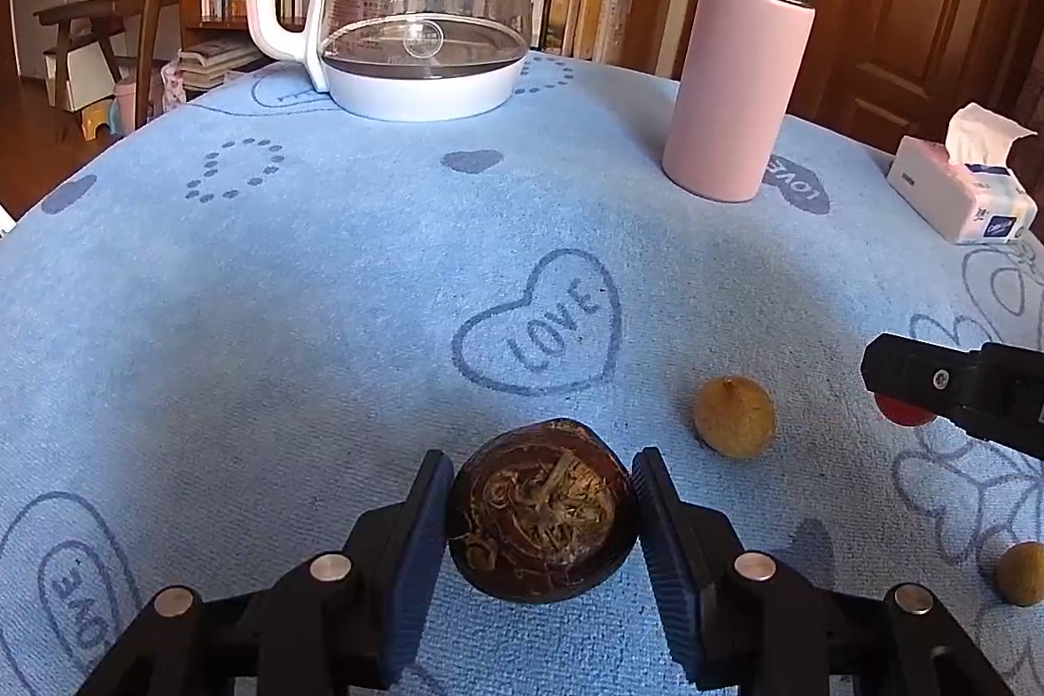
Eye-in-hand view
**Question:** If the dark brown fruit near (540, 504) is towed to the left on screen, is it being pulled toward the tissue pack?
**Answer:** no

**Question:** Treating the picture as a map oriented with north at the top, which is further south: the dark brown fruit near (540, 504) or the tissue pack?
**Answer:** the dark brown fruit

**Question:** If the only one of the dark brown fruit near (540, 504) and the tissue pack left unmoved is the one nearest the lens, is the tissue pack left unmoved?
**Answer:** no

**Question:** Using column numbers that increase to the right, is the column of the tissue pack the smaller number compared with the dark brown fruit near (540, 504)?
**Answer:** no

